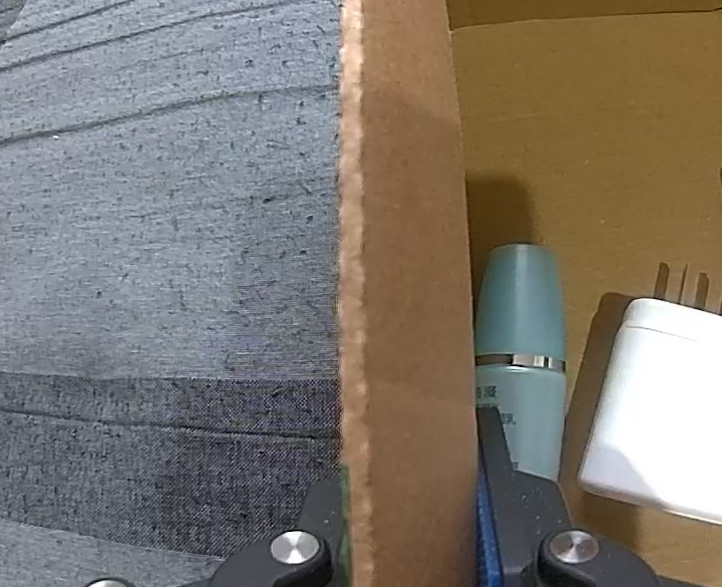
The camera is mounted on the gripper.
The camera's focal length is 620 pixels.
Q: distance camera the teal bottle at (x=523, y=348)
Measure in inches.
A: I'd estimate 5.9 inches.
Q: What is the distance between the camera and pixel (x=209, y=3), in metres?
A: 0.251 metres, roughly.
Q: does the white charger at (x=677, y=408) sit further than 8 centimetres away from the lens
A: Yep
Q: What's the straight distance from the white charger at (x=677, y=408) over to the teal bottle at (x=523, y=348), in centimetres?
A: I'd say 4.1 centimetres.
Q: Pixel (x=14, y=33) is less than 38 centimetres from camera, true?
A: Yep
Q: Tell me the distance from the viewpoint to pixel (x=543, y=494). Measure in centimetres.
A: Around 9.3 centimetres.
